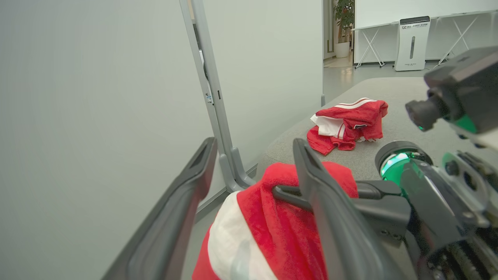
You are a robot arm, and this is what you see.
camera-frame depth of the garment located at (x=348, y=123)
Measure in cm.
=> 45.8
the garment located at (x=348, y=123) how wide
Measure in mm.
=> 112
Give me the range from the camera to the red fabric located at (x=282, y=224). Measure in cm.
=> 11.9
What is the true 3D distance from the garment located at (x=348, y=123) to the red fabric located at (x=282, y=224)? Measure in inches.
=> 16.2
